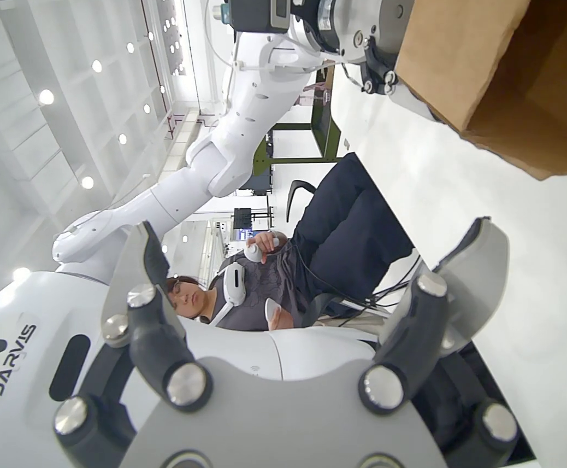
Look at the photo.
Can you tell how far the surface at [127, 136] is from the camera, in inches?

approx. 223.7 inches

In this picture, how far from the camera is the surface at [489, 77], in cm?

approx. 8.9 centimeters

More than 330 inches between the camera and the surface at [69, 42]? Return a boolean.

false

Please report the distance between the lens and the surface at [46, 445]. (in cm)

approx. 25.3 centimeters

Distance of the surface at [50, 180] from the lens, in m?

approx. 4.152 meters

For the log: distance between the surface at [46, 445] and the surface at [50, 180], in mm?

approx. 5430 millimeters

